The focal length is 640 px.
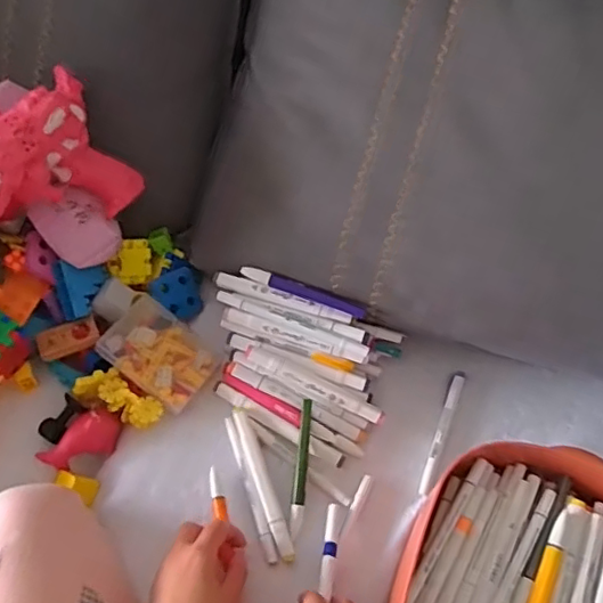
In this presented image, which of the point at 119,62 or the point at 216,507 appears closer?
the point at 216,507

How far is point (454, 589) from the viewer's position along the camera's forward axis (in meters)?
0.52

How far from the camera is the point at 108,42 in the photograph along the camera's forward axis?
0.67 m

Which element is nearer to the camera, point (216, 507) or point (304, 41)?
point (216, 507)

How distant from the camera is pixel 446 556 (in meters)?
0.53

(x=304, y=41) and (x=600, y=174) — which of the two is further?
(x=304, y=41)

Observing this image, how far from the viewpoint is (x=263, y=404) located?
0.63m

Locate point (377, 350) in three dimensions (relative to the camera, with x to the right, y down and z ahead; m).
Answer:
(0.077, 0.053, 0.672)

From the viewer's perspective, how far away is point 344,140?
0.61m

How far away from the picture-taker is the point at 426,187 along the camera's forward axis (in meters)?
0.59

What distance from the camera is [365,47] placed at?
2.016 ft

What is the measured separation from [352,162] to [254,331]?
7.42 inches

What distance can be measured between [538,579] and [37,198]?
546 millimetres

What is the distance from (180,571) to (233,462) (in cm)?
12.7

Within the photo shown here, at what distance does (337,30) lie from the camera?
0.62 m

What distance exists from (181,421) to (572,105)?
45.4 centimetres

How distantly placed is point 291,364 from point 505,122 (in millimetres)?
291

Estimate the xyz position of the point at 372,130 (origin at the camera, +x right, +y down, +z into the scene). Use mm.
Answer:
(63, -157, 610)

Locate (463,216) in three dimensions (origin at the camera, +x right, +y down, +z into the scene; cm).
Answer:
(14.1, -7.4, 58.5)

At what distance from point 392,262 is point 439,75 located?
0.17 m

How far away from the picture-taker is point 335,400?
0.63 m
